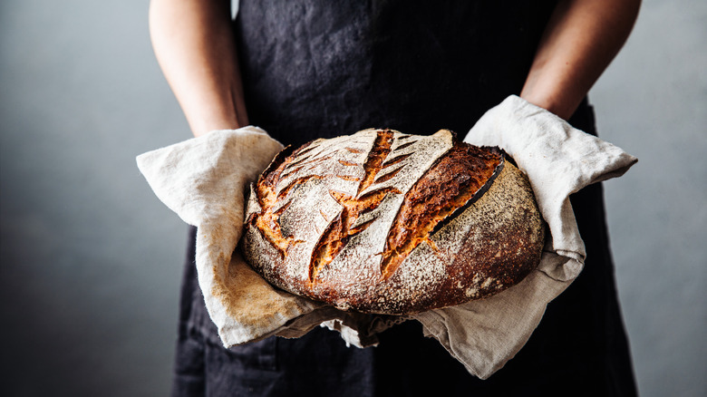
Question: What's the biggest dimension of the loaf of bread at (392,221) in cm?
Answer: It measures roughly 27.0 centimetres.

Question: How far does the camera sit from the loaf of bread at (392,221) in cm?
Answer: That's 60.0 centimetres.

